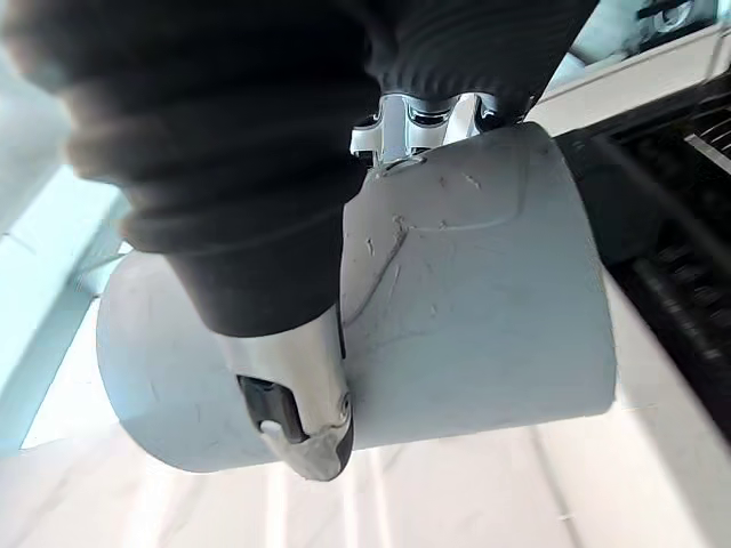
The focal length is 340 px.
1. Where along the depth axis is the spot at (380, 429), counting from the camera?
3.9 inches
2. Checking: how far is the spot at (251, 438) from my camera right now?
4.3 inches
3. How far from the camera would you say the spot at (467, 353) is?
3.4 inches
